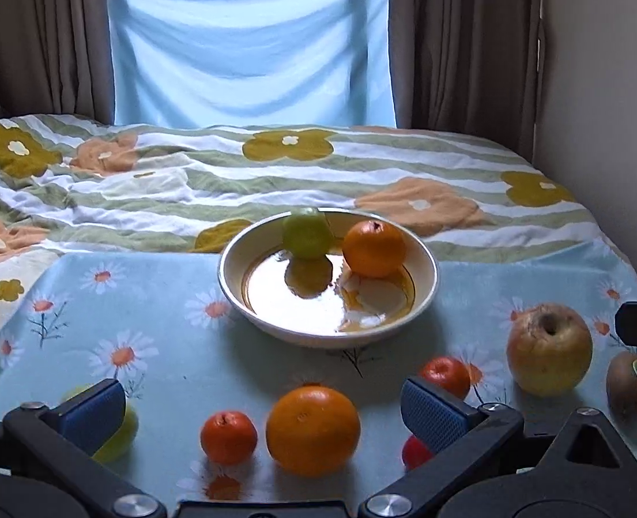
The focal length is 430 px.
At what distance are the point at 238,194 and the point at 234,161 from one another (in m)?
0.184

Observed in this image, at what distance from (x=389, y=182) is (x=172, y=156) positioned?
24.18 inches

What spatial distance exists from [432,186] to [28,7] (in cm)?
156.9

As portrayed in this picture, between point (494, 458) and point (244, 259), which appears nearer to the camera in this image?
point (494, 458)

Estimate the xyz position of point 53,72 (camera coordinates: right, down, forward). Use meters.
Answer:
(-1.003, -0.757, 1.336)

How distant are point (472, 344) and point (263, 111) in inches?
58.78

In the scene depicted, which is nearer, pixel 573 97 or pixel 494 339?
pixel 494 339

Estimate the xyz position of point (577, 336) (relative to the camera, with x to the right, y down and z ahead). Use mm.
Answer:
(196, 53, 276)

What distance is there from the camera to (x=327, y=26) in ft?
4.889

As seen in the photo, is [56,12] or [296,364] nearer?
[296,364]

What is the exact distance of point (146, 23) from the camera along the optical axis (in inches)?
56.53

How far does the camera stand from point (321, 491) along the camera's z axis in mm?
244

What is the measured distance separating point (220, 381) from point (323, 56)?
1.524m

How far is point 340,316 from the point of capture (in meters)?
0.374

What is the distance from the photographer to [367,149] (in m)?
1.207

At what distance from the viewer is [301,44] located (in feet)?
5.002

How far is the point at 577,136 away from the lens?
1162mm

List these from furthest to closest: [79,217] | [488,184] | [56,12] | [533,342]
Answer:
[56,12]
[488,184]
[79,217]
[533,342]

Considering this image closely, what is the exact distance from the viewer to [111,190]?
104.0cm

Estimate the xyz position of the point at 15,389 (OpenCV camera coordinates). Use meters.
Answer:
(-0.257, 0.110, 0.289)

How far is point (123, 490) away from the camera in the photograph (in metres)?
0.060

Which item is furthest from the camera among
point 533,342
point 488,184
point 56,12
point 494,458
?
point 56,12

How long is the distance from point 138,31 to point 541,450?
72.33 inches
